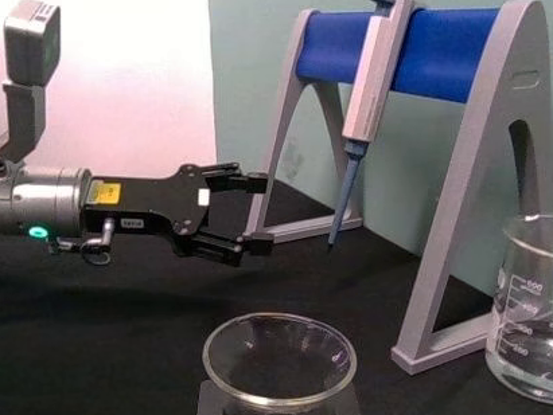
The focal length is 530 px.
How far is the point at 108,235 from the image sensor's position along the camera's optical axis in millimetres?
395

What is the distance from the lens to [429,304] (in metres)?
0.403

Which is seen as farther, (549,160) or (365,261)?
(365,261)

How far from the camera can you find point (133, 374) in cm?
41.1

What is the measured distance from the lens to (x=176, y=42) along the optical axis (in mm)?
1079

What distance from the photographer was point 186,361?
1.402 ft

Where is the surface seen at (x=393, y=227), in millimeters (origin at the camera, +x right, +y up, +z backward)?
(145, -26, -665)

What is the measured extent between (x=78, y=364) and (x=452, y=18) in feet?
1.325

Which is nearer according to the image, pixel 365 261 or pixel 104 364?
pixel 104 364

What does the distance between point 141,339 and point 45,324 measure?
0.329ft

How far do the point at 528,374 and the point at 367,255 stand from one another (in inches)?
10.28

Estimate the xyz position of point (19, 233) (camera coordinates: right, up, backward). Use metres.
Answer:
(-0.202, -0.020, -0.405)

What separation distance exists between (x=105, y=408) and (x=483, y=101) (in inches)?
13.59

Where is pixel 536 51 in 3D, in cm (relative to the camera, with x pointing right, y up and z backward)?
(17.7, 10.7, -37.4)

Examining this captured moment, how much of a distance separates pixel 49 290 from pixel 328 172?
1.384 feet

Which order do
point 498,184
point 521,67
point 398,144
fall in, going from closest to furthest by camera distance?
1. point 521,67
2. point 498,184
3. point 398,144

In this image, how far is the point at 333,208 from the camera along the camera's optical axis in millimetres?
785

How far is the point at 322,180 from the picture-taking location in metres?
0.806

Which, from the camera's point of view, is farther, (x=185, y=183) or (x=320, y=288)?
(x=320, y=288)

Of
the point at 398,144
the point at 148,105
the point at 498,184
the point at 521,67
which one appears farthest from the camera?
the point at 148,105

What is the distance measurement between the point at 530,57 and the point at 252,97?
2.139 feet

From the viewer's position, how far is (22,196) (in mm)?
391

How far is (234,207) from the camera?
2.607 feet
